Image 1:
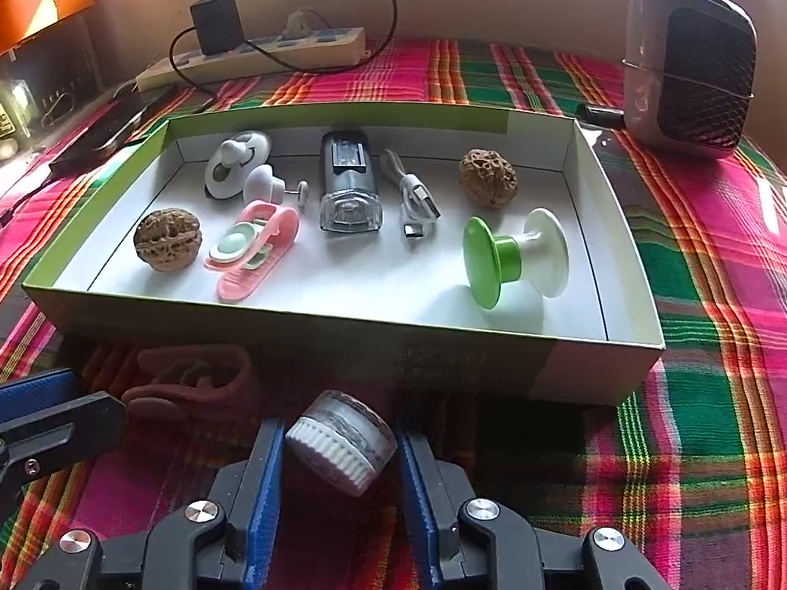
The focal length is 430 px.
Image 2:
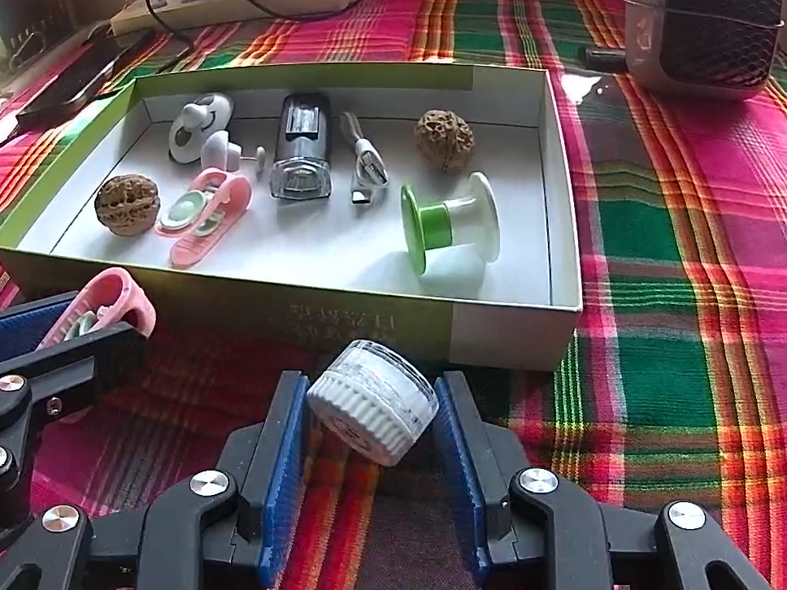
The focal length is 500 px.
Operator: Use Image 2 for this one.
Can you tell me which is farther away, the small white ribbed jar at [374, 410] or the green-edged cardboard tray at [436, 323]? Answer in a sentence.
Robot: Of the small white ribbed jar at [374, 410] and the green-edged cardboard tray at [436, 323], the one with the larger depth is the green-edged cardboard tray.
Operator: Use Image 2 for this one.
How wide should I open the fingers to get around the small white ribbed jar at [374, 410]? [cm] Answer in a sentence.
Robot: The width of the small white ribbed jar at [374, 410] is 2.6 cm.
